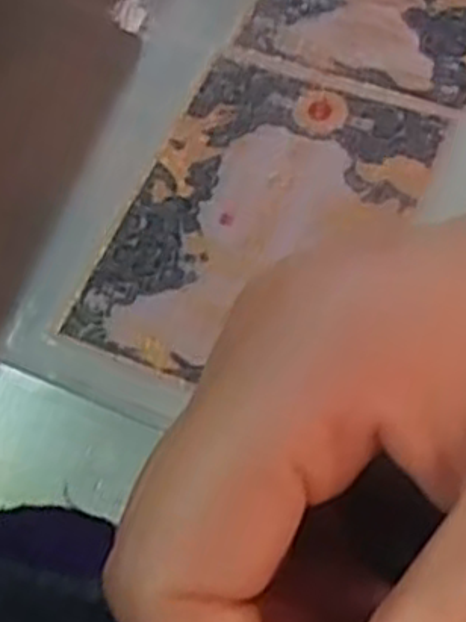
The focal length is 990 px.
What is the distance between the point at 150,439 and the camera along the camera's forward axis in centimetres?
31.7

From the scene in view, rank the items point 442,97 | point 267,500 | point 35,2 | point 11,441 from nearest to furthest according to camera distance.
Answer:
point 267,500 → point 11,441 → point 442,97 → point 35,2

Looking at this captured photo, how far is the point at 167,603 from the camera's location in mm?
127

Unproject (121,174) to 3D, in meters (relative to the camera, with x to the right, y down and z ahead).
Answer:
(-0.042, -0.051, 0.375)

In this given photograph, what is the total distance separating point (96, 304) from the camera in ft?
1.130

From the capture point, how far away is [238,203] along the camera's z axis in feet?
1.198

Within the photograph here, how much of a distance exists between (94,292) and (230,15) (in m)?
0.144

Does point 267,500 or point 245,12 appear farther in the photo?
point 245,12

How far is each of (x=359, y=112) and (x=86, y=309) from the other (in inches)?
5.22

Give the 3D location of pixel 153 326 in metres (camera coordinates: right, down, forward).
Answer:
(-0.027, 0.005, 0.339)

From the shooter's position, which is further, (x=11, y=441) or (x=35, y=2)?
(x=35, y=2)

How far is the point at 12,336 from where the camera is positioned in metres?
0.339

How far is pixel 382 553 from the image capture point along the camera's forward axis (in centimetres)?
15.8

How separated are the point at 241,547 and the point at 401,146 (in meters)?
0.273

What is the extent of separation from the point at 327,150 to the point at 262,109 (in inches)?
1.25

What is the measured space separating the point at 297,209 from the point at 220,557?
249mm

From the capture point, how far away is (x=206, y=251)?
1.164 feet

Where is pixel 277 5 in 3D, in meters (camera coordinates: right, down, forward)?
(0.019, -0.128, 0.420)

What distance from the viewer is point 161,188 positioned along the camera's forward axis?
368 mm

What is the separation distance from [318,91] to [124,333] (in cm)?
13.0

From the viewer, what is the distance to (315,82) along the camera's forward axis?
1.299ft

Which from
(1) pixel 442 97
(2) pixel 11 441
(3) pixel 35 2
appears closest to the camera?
(2) pixel 11 441

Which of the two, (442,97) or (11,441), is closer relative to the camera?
(11,441)
